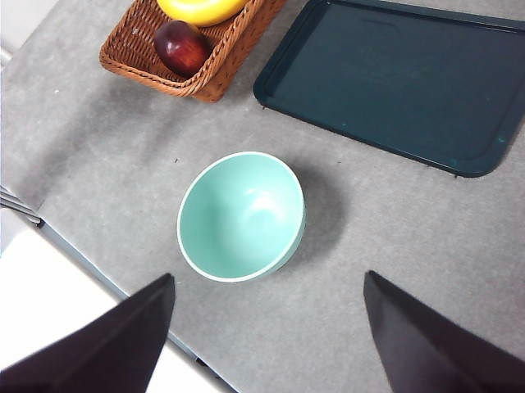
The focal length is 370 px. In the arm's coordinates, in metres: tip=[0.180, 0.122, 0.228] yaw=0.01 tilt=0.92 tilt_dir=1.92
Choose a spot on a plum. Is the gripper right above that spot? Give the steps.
Plum: at (182, 47)
Going straight down, the gripper lands at: (371, 345)
Gap right in the image ≈ -0.167 m
Gap up in the image ≈ 0.322 m
Image right, in the arm's axes = (cos(yaw), sin(yaw)) = (cos(0.01), sin(0.01)) = (1.000, 0.010)
Image up, in the arm's axes = (-sin(yaw), cos(yaw)) = (-0.010, 1.000)
Move = gap right · image right + gap up · image up = -0.167 · (1.000, 0.010) + 0.322 · (-0.010, 1.000) = (-0.170, 0.320) m
Target = tip + move = (0.180, 0.122) + (-0.170, 0.320) = (0.010, 0.442) m
Length of the move = √((-0.170)² + 0.320²) = 0.362 m
Lined up (within 0.02 m)? 0.362 ≥ 0.02, so no
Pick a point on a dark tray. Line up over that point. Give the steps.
Dark tray: at (394, 82)
Going straight down, the gripper lands at: (371, 345)
Gap right in the image ≈ 0.053 m
Gap up in the image ≈ 0.244 m
Image right, in the arm's axes = (cos(yaw), sin(yaw)) = (cos(0.01), sin(0.01)) = (1.000, 0.010)
Image up, in the arm's axes = (-sin(yaw), cos(yaw)) = (-0.010, 1.000)
Move = gap right · image right + gap up · image up = 0.053 · (1.000, 0.010) + 0.244 · (-0.010, 1.000) = (0.051, 0.245) m
Target = tip + move = (0.180, 0.122) + (0.051, 0.245) = (0.231, 0.367) m
Length of the move = √(0.051² + 0.245²) = 0.250 m
Lined up before moving (within 0.02 m)? 0.250 ≥ 0.02, so no
